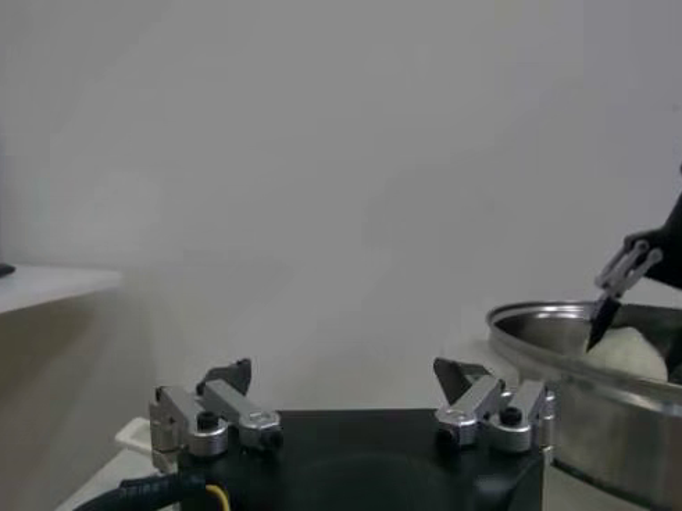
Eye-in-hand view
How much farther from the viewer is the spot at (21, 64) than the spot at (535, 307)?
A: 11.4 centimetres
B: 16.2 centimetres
B
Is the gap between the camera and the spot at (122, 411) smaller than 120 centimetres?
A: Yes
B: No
A
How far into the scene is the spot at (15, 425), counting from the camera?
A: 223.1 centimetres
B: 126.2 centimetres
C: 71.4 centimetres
C
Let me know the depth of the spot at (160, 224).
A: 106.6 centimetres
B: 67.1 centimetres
B
